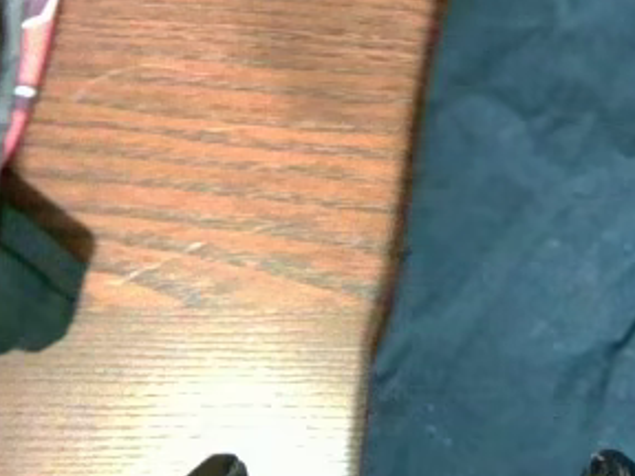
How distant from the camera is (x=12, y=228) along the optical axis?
270mm

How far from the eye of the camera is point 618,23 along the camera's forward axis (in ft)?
0.937

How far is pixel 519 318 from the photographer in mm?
291

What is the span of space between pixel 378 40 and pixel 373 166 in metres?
0.050

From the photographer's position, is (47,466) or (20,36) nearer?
(20,36)

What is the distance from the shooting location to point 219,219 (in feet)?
0.943

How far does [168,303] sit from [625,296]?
0.615 ft

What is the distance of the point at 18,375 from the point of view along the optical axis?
0.289 metres

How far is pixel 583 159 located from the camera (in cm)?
28.8

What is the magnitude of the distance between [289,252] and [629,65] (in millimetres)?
162

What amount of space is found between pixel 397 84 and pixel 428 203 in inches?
1.94

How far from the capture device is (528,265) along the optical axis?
29.0 centimetres

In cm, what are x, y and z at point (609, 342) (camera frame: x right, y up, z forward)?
(12.5, -4.5, 29.2)

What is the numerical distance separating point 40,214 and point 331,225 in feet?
0.359

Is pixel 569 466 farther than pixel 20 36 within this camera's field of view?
Yes

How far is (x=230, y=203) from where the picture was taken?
287 mm

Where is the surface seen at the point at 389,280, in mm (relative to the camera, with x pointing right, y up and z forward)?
(30, -17, 290)

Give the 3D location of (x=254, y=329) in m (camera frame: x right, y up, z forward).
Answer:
(-0.023, -0.036, 0.290)

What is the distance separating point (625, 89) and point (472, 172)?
0.246 ft

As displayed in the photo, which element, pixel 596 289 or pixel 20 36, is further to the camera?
pixel 596 289

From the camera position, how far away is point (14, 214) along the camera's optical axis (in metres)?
0.270
